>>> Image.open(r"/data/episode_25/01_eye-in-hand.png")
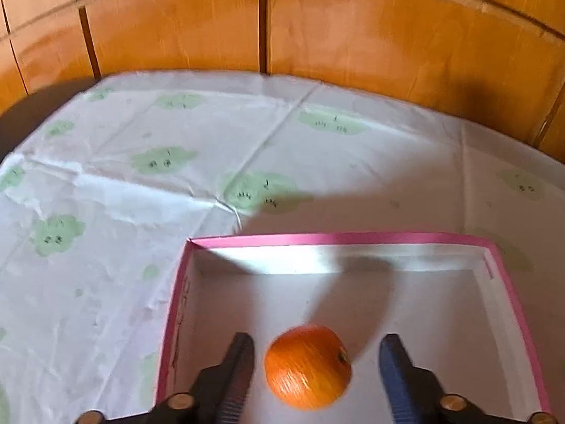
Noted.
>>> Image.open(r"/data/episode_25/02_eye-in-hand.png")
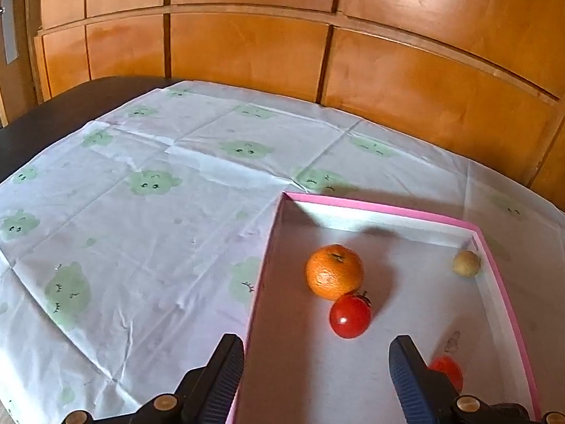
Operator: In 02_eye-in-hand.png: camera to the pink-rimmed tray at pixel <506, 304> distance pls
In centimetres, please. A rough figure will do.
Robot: About 21 cm.
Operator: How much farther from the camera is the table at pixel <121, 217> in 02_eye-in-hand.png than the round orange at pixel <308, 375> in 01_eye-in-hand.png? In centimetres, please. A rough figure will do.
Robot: 15 cm.
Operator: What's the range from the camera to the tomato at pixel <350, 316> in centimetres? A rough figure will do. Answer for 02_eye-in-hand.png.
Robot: About 19 cm.
